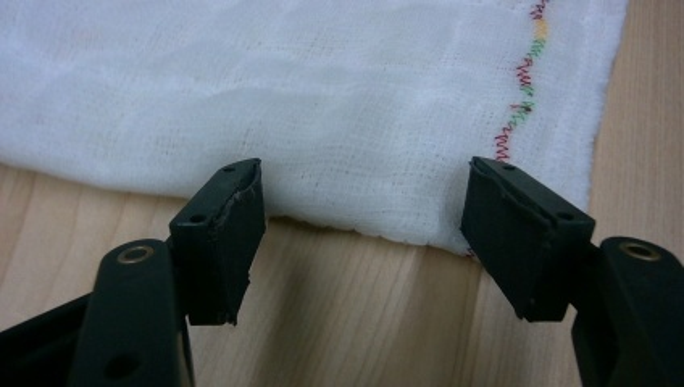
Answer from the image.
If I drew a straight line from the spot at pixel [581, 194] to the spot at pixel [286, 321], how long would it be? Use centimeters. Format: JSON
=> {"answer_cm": 9.9}
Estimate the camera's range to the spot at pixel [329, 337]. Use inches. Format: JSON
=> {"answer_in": 3.8}
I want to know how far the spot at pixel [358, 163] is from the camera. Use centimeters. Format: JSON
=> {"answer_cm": 9.7}
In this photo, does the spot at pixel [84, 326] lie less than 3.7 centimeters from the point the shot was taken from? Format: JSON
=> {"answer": false}
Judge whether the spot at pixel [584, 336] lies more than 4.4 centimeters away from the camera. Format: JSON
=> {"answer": true}
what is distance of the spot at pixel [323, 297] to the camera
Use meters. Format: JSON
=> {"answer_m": 0.100}
